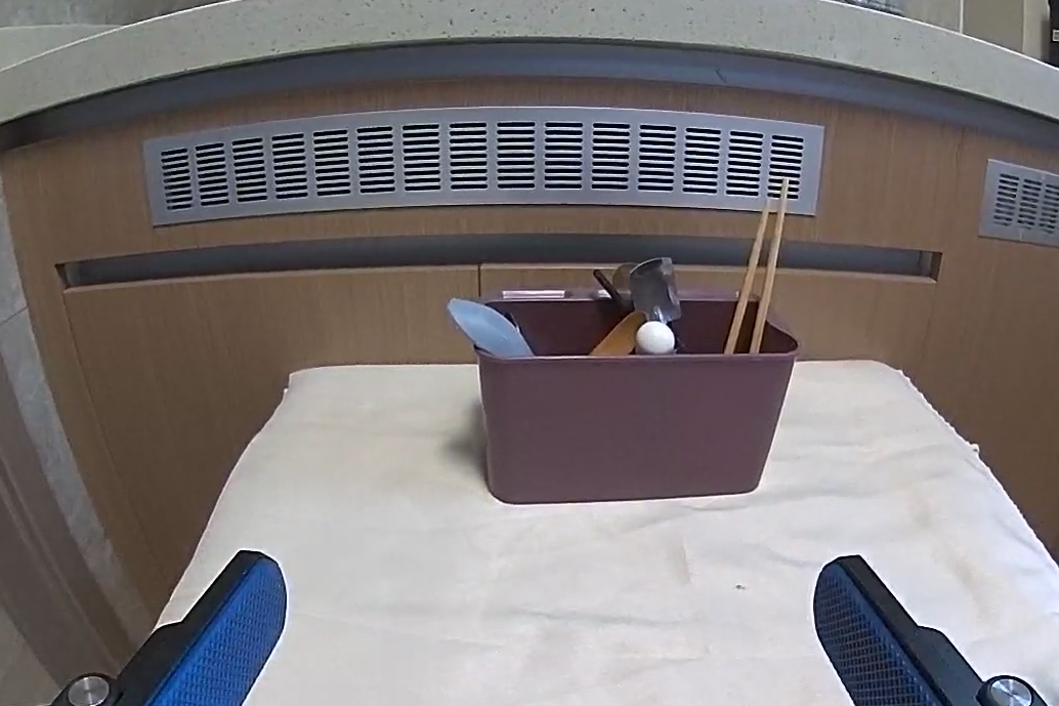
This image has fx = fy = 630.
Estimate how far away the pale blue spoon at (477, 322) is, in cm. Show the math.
Real span ~ 5.3 cm
Opposite edges: (447, 303), (530, 357)
Span in pixels = sqrt((530 - 447)**2 + (357 - 303)**2) = 99 px
Depth = focal length * real span / span in pixels = 630 * 5.3 / 99 = 33.7 cm
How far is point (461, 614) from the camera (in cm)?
29.8
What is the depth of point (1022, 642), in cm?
24.6
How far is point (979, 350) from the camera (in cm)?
56.1
